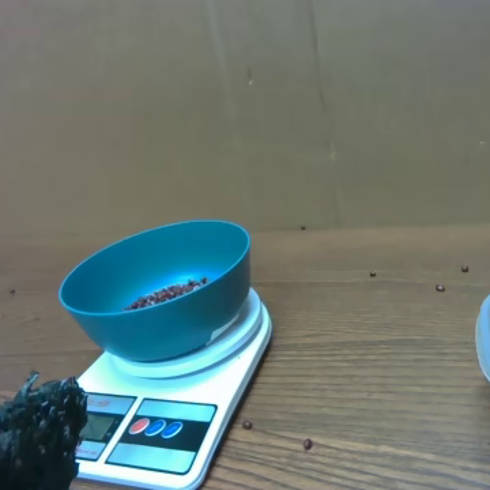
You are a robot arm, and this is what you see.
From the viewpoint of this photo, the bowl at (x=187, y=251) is 470 millimeters away.
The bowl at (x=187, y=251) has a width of 138 millimeters.
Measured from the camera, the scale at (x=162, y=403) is 345 millimeters away.
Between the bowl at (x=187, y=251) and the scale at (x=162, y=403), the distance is 172 millimeters.
